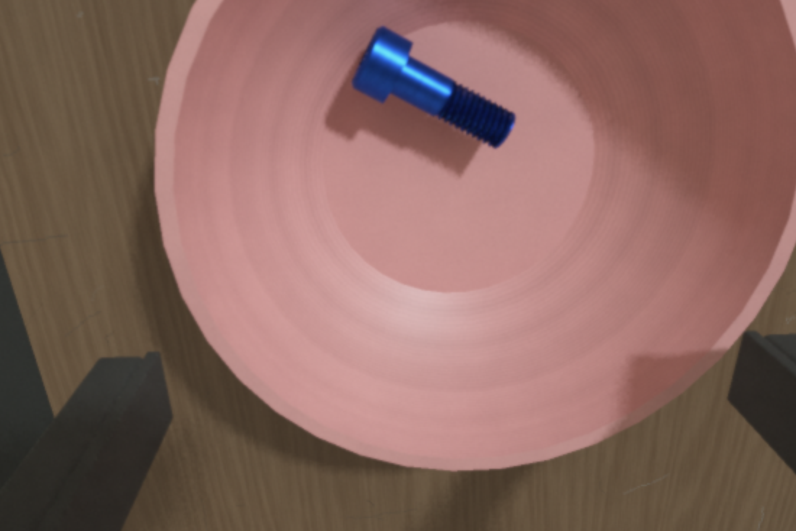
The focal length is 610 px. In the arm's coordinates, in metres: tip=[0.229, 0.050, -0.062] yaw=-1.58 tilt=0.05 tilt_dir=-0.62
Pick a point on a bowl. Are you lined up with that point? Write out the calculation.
Bowl: pixel (455, 239)
Going straight down, the gripper lands at: (423, 291)
Error right in the image ≈ 0.007 m
Error up in the image ≈ 0.013 m
Image right, in the arm's axes = (cos(yaw), sin(yaw)) = (cos(-1.58), sin(-1.58)) = (-0.009, -1.000)
Image up, in the arm's axes = (-sin(yaw), cos(yaw)) = (1.000, -0.009)
Move = error right × image right + error up × image up = 0.007 × (-0.009, -1.000) + 0.013 × (1.000, -0.009) = (0.013, -0.007) m
Goal = tip + move = (0.229, 0.050) + (0.013, -0.007) = (0.242, 0.043) m
Distance to move = √(0.013² + (-0.007)²) = 0.015 m
Lined up (within 0.02 m)? 0.015 < 0.02, so yes
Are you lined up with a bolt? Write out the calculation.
Bolt: pixel (427, 88)
Going straight down, the gripper lands at: (423, 291)
Error right in the image ≈ 0.000 m
Error up in the image ≈ 0.047 m
Image right, in the arm's axes = (cos(yaw), sin(yaw)) = (cos(-1.58), sin(-1.58)) = (-0.009, -1.000)
Image up, in the arm's axes = (-sin(yaw), cos(yaw)) = (1.000, -0.009)
Move = error right × image right + error up × image up = 0.000 × (-0.009, -1.000) + 0.047 × (1.000, -0.009) = (0.047, 0.000) m
Goal = tip + move = (0.229, 0.050) + (0.047, 0.000) = (0.276, 0.050) m
Distance to move = √(0.047² + 0.000²) = 0.047 m
Lined up (within 0.02 m)? 0.047 ≥ 0.02, so no
